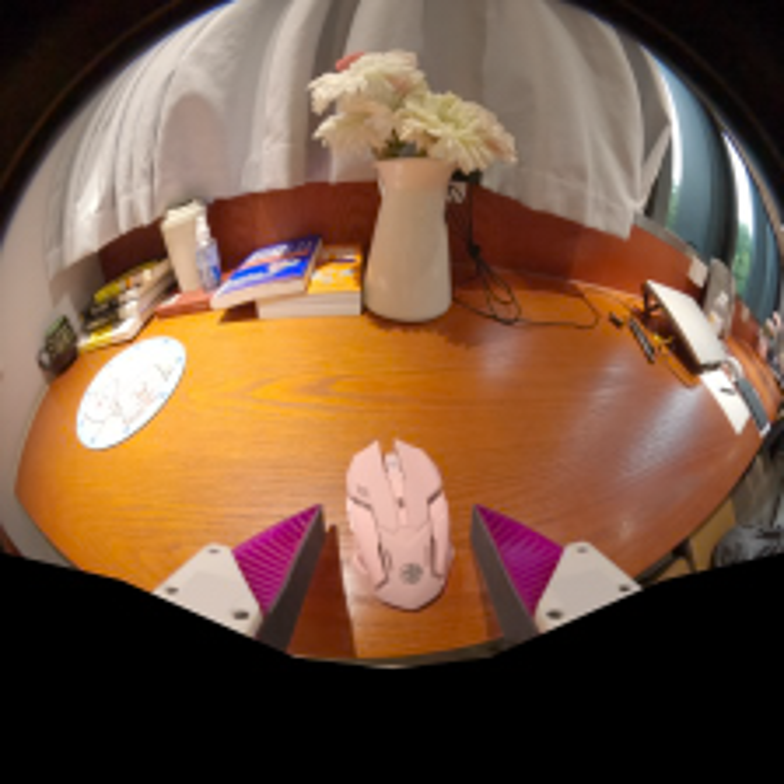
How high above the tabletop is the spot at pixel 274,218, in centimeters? 10.6cm
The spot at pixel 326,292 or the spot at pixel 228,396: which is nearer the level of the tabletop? the spot at pixel 228,396
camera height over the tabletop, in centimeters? 21.4cm
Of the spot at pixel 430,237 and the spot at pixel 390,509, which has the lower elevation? the spot at pixel 390,509
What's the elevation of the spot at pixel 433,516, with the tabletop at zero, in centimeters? 3.8cm
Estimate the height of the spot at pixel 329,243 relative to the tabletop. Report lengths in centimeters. 4.4cm
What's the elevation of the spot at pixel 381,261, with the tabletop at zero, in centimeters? 7.7cm
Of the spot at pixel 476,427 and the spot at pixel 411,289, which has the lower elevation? the spot at pixel 476,427
